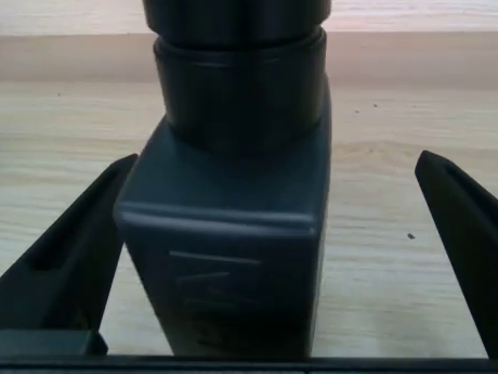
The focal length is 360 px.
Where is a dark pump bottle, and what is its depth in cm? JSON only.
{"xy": [221, 207], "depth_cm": 5.4}
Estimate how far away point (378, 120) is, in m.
0.25
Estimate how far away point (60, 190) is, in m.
0.22
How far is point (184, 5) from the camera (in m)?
0.05
